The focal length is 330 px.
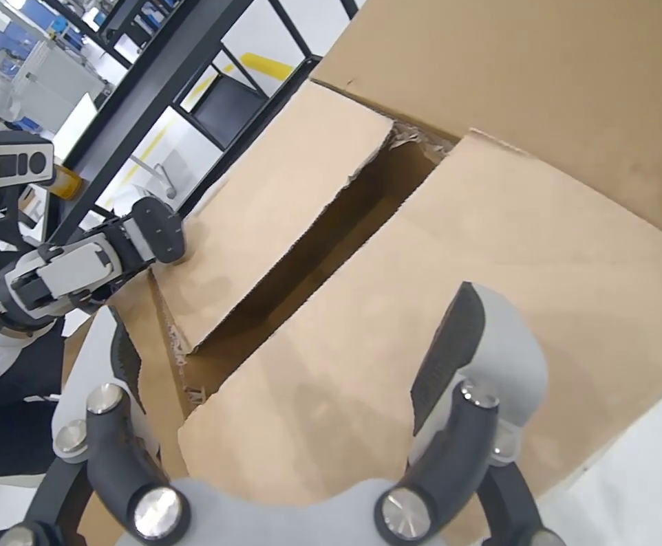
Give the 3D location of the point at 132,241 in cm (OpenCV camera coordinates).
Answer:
(-17.6, -2.5, 27.5)

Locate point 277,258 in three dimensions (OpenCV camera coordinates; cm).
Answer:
(-4.0, -0.7, 23.5)

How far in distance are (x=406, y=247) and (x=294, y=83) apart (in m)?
0.86

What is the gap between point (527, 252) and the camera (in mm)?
147

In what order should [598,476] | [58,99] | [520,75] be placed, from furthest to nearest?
[58,99] > [598,476] > [520,75]

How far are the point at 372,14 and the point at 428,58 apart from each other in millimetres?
90

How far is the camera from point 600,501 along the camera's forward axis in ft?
0.72

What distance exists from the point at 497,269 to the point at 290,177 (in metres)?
0.16

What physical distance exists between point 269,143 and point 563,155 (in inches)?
8.38

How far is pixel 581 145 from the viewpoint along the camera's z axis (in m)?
0.15

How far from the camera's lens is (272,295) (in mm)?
383

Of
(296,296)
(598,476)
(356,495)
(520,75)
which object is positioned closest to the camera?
(356,495)

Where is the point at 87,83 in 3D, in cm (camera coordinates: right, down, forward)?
(-195.9, -151.4, 238.8)

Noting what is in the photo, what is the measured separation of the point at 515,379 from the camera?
0.08 m

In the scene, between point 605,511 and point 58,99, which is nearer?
point 605,511

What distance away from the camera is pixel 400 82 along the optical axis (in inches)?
8.89

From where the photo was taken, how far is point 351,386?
165 millimetres

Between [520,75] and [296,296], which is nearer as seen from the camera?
[520,75]

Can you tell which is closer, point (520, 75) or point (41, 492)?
point (41, 492)

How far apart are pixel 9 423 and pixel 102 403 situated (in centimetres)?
75.9

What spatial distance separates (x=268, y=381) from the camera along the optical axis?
18.8 cm

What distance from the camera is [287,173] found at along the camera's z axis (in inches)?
10.11

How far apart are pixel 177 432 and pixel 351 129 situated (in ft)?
0.77
